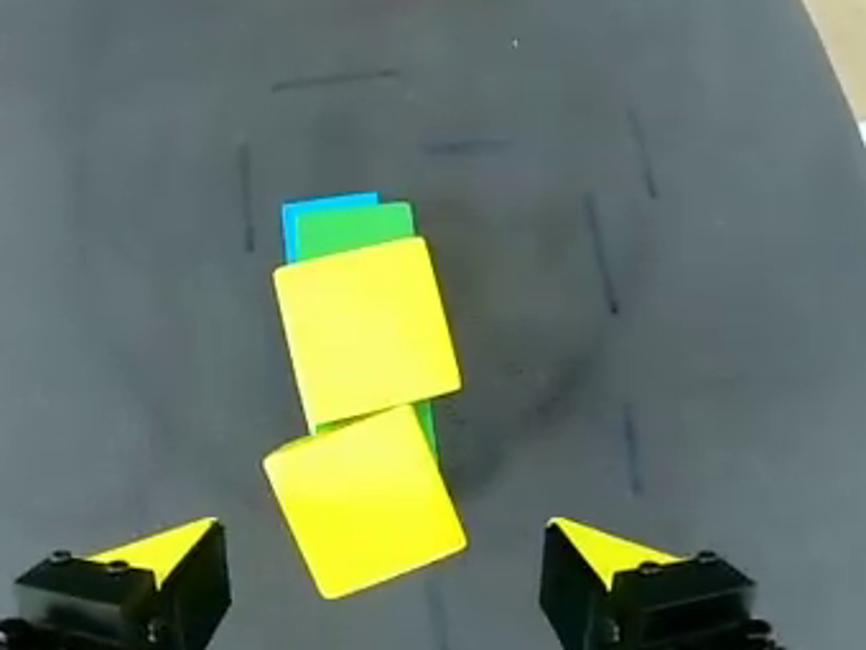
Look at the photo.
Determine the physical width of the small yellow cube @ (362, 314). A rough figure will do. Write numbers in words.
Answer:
Three centimetres
